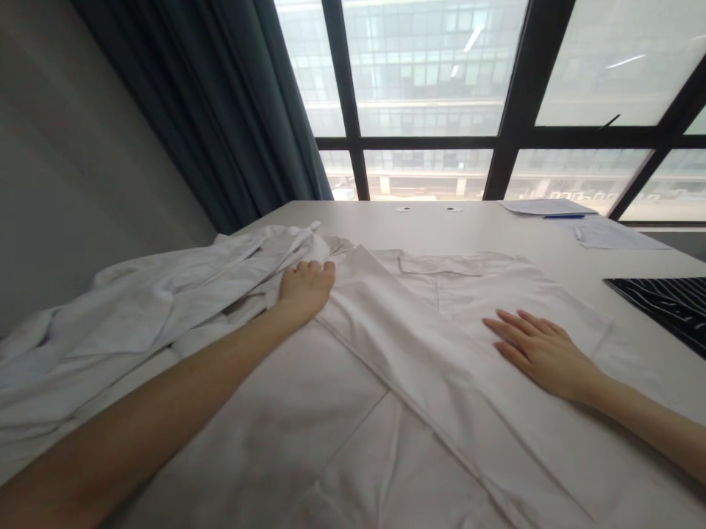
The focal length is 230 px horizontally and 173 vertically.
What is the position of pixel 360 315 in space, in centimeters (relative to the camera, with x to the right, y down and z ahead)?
(1.4, 10.5, 36.3)

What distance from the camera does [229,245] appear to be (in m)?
0.576

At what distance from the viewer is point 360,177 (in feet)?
4.501

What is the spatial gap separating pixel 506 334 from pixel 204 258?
55.3 centimetres

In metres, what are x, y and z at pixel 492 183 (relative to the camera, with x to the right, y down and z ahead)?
(0.776, -0.612, 1.148)

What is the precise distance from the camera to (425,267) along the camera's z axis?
477 millimetres

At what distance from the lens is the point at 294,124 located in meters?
1.091

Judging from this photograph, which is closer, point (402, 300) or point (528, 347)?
point (528, 347)

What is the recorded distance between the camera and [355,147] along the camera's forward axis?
122.2 cm

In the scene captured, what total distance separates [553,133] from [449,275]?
132.4cm

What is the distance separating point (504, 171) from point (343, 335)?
1380mm

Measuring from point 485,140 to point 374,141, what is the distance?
0.590 meters

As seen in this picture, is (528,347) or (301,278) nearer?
(528,347)

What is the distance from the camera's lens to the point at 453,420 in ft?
0.689

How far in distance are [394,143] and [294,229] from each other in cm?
102.1

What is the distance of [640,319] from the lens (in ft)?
0.863

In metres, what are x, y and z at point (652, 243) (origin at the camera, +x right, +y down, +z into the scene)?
(0.780, -0.074, 0.434)

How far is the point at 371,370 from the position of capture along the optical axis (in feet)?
0.946

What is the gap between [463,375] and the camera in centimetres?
23.6

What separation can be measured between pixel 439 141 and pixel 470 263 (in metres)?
1.158
